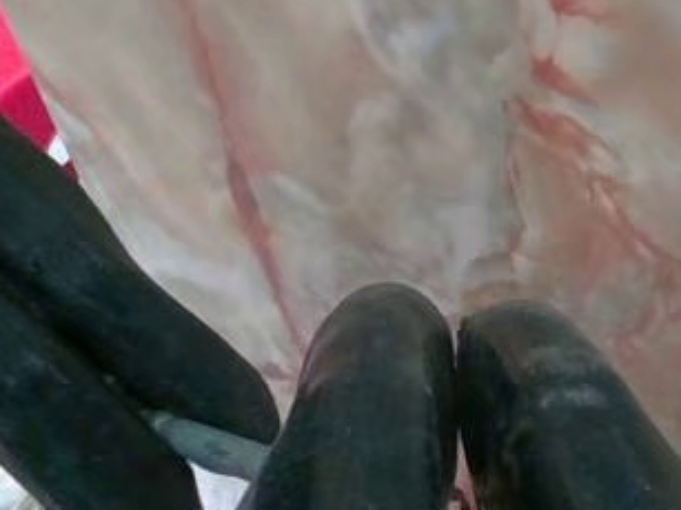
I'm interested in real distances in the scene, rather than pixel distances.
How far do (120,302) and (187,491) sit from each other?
30mm

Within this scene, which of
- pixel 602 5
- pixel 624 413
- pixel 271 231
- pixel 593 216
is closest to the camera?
pixel 624 413

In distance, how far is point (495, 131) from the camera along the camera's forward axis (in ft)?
0.932

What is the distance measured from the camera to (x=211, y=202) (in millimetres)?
449

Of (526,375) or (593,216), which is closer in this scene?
(526,375)

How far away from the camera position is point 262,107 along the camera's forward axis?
0.366 meters

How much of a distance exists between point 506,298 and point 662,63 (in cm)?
12.3

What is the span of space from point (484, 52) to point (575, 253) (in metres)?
0.073

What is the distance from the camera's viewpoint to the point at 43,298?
0.136 meters

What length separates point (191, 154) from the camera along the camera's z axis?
1.412 ft

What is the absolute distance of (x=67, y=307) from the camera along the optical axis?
0.444 feet

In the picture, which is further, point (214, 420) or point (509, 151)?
point (509, 151)

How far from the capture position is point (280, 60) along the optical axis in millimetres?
339

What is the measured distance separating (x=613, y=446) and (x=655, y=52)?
187 mm

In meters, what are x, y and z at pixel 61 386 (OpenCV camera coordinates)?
(-0.039, 0.019, 0.127)

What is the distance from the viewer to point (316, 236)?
0.399 meters

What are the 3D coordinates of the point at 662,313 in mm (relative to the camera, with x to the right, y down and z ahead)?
(103, 19, 280)

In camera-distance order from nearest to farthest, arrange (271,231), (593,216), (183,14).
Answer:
(593,216), (183,14), (271,231)

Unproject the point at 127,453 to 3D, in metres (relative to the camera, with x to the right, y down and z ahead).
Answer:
(-0.030, 0.028, 0.128)

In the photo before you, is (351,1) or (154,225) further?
(154,225)

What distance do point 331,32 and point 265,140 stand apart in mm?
81

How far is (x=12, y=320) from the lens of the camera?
0.129 m

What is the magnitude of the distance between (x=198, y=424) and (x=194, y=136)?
0.297 meters
